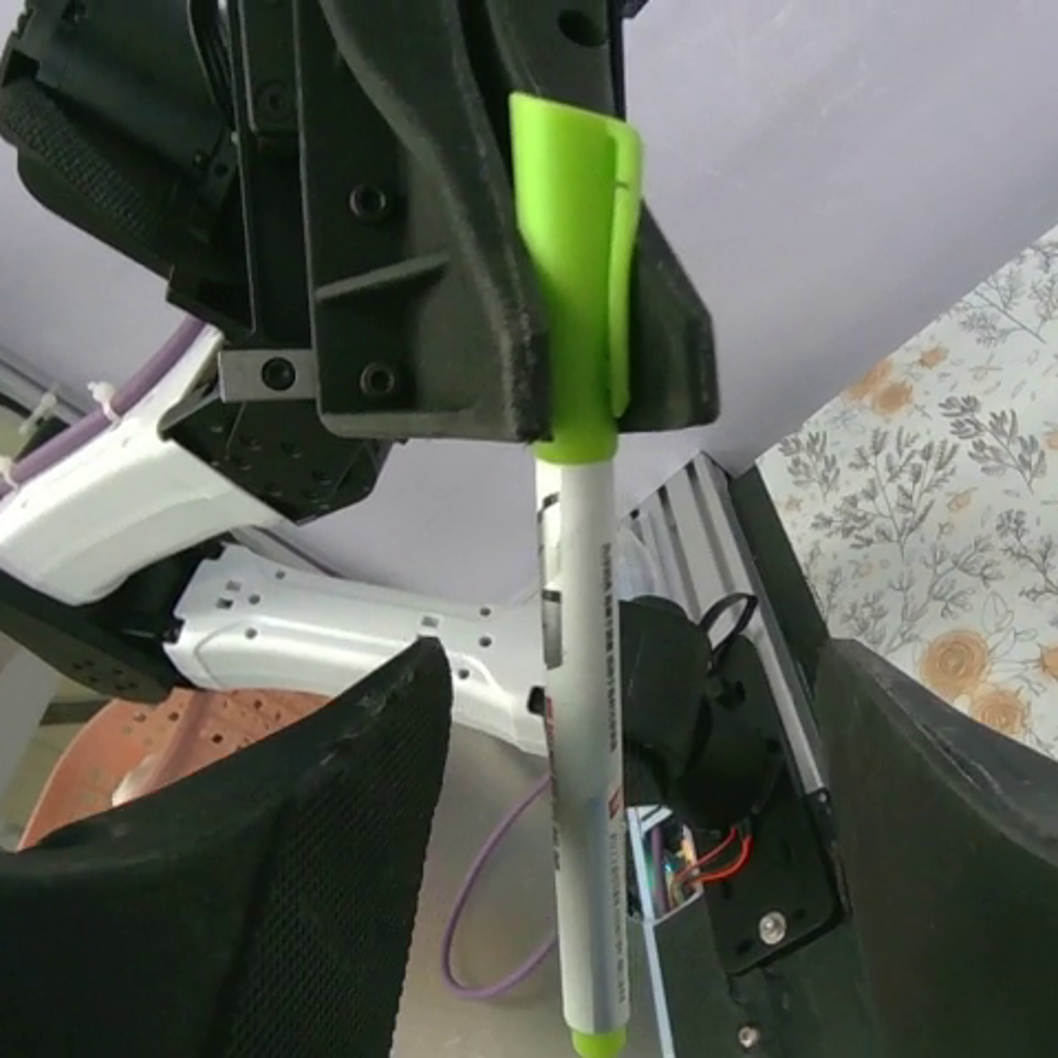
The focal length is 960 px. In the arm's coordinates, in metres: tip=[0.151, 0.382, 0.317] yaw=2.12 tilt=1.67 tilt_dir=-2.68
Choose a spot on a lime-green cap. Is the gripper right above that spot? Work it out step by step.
Lime-green cap: pixel (574, 144)
Where the gripper would land: right of the picture
Gap right in the picture ~ 0.043 m (as if seen from straight overhead; perspective puts the point's pixel left of the landing spot)
Gap up in the picture ~ 0.011 m
Picture right, in the arm's axes = (cos(yaw), sin(yaw)) = (cos(2.12), sin(2.12)) = (-0.522, 0.853)
Picture up, in the arm's axes = (-sin(yaw), cos(yaw)) = (-0.853, -0.522)
Move = gap right * picture right + gap up * picture up = 0.043 * (-0.522, 0.853) + 0.011 * (-0.853, -0.522) = (-0.032, 0.031) m
Goal = tip + move = (0.151, 0.382) + (-0.032, 0.031) = (0.119, 0.413) m
Length of the move = sqrt((-0.032)**2 + 0.031**2) = 0.045 m
Lined up (within 0.02 m)? 0.045 >= 0.02, so no
